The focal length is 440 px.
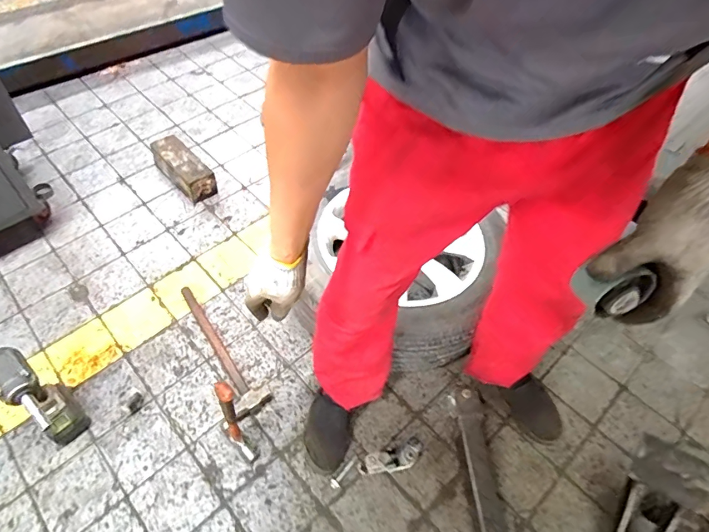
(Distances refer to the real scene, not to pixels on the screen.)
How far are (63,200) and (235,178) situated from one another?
22.49 inches

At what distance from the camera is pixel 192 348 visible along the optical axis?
114.2cm

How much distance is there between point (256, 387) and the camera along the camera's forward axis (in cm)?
109.4

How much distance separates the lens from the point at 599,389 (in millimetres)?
1198

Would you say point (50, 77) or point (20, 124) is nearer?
point (20, 124)

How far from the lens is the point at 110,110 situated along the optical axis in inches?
67.15

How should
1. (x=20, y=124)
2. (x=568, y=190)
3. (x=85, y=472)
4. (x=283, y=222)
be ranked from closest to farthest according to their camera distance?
(x=283, y=222)
(x=568, y=190)
(x=85, y=472)
(x=20, y=124)

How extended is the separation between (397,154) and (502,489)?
85.5 centimetres

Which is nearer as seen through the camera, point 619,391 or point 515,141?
point 515,141

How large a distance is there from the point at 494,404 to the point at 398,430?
255 mm

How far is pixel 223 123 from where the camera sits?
1712 mm

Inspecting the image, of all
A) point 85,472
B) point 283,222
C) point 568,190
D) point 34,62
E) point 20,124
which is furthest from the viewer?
point 34,62

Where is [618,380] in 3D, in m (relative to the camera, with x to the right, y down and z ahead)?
(0.693, 0.302, 1.218)

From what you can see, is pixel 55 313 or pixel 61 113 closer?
pixel 55 313

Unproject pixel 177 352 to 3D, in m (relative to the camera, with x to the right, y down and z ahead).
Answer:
(-0.470, 0.229, 1.130)

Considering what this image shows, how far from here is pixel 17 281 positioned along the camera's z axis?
1.20 meters

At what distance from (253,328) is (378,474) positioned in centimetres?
48.8

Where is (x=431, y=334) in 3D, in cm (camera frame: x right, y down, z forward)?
(17.2, 15.6, 101.9)

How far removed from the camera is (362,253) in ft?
2.16

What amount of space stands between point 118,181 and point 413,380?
1.19m

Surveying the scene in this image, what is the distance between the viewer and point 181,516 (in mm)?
913

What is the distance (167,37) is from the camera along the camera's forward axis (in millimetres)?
1944

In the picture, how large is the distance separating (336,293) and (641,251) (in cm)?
44.9
